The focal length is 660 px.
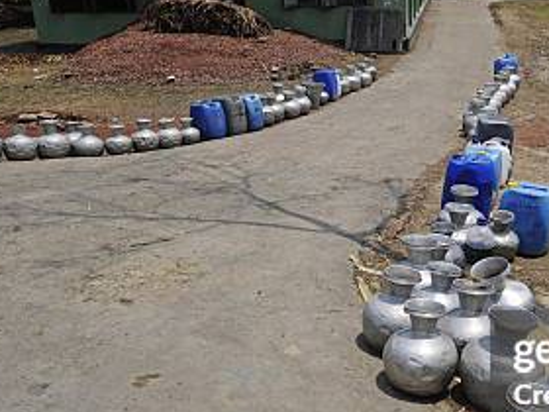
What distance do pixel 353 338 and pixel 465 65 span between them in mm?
14030

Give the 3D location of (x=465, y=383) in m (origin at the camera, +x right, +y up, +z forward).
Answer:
(1.15, -1.07, 3.84)

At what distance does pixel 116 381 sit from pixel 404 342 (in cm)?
192

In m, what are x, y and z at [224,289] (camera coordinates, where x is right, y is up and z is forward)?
(-0.40, -0.71, 5.75)

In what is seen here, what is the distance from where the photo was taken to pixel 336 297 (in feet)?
17.9

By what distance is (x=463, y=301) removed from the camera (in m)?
4.09

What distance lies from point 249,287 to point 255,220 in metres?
1.72

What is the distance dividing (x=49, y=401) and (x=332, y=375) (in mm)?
1760

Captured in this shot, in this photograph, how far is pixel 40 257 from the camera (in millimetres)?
6750

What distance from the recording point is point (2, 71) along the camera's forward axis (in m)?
19.4

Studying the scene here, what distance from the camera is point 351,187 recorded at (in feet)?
27.4

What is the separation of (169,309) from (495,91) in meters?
8.11

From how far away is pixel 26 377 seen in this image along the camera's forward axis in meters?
4.67

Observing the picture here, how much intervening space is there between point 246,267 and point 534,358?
123 inches

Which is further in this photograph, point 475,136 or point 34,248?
point 475,136

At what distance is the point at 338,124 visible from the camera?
12.0m

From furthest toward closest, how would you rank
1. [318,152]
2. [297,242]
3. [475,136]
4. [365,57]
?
[365,57], [318,152], [475,136], [297,242]

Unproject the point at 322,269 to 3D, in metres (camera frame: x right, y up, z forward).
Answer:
(0.45, -0.58, 6.02)

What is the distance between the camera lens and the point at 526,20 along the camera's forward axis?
26.4 meters

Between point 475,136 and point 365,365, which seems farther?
point 475,136

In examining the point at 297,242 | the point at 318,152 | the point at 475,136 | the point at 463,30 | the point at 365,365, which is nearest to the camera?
the point at 365,365

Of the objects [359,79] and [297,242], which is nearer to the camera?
[297,242]

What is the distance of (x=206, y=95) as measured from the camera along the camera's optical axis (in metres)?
14.7
